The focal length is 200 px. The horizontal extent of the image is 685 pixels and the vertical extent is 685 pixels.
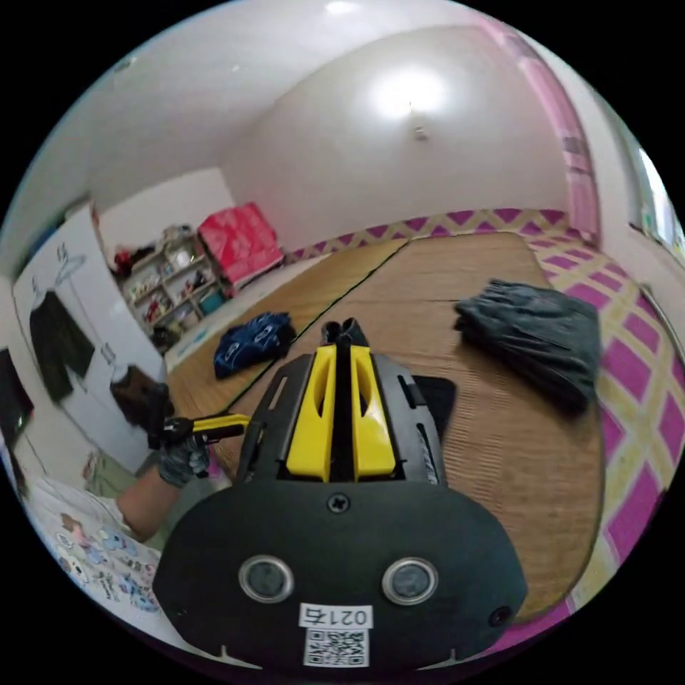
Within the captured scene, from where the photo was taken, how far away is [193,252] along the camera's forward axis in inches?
85.45

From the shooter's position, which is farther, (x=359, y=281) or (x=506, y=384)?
(x=359, y=281)

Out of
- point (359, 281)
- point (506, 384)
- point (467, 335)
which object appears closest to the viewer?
point (506, 384)

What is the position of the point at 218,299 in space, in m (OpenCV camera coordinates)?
(-1.763, -0.693, 2.480)

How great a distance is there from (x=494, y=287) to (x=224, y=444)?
86.1 cm

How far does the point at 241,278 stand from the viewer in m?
2.397

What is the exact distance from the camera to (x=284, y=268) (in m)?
2.622

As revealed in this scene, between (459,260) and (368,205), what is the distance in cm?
127.3

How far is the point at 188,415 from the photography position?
620 millimetres

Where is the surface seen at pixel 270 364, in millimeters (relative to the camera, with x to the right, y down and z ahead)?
(-263, 56, 697)

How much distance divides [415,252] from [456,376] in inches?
44.48

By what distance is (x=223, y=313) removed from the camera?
187.1 centimetres

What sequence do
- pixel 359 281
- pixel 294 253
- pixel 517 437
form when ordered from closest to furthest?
pixel 517 437, pixel 359 281, pixel 294 253

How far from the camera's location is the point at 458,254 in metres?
1.004

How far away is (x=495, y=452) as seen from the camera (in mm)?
249

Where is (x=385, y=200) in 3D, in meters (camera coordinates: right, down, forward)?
(0.392, -1.393, 1.590)

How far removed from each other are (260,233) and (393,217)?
1873mm

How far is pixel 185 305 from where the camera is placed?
219.1 centimetres

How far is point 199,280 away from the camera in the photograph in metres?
2.273

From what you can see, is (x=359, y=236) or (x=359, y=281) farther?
(x=359, y=236)

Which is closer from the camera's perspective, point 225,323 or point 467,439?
point 467,439

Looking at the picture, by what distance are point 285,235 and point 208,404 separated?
260.4cm

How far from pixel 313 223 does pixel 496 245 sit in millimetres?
2002
